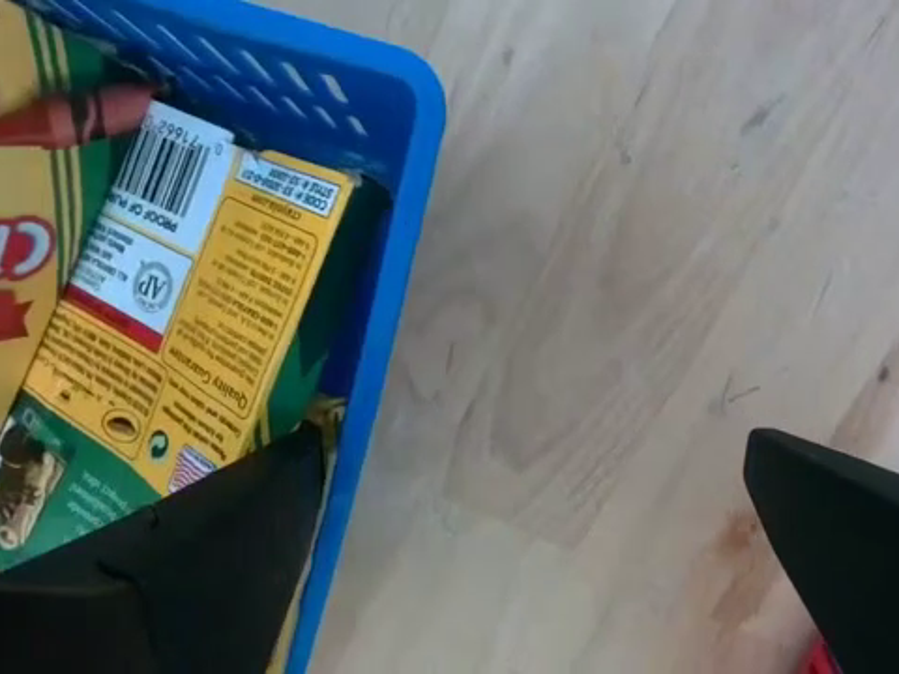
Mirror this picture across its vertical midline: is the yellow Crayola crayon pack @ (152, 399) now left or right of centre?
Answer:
right
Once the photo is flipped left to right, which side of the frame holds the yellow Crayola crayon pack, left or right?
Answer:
right
